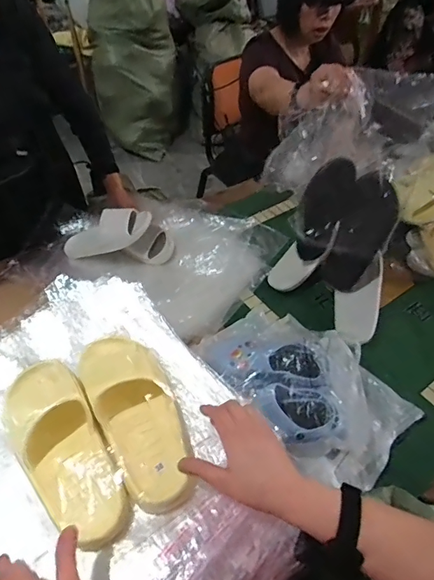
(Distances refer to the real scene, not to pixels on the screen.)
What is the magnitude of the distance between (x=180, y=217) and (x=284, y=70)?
704 mm

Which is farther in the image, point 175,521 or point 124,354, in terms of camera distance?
point 124,354

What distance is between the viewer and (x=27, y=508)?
0.51 m

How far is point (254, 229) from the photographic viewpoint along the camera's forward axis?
1318 mm

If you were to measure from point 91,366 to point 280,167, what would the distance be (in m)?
0.91

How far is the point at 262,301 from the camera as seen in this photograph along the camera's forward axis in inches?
44.26

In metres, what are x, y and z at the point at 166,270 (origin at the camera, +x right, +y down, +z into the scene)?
(-0.138, -0.053, 1.175)

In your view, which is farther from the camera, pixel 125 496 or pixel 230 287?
pixel 230 287

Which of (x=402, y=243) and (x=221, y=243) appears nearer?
(x=221, y=243)

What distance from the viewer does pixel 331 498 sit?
18.27 inches

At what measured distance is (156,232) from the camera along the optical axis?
1.19 metres

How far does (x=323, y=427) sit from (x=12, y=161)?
984mm

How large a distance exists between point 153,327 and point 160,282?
497 mm

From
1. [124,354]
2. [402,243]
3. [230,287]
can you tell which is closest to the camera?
[124,354]

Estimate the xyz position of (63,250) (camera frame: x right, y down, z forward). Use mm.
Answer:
(-427, -110, 1199)

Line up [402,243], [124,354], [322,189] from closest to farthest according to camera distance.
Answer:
[124,354]
[322,189]
[402,243]

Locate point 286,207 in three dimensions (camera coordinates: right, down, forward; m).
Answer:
(0.227, -0.269, 1.409)

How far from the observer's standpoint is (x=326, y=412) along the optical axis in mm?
817

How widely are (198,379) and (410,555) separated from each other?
1.065ft

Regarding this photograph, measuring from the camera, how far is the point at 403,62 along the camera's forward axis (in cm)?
224.3

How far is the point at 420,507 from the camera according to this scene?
76.9 cm

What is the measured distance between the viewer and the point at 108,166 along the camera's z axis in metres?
1.22

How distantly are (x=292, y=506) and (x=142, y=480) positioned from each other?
0.19 m
